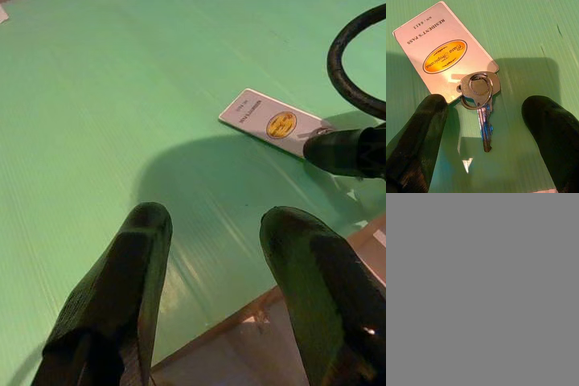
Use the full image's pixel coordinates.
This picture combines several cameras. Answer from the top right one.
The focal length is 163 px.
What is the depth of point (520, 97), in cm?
10.9
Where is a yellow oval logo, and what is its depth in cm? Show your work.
Location: (441, 54)
Opposite edges: (424, 70), (466, 42)
Size in pixels = sqrt((466 - 424)^2 + (70 - 42)^2) = 50 px
Actual size: about 3.7 cm
Distance = focal length * actual size / size in pixels = 163 * 3.7 / 50 = 12.1 cm
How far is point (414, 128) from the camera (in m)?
0.07
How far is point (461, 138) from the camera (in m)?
0.11
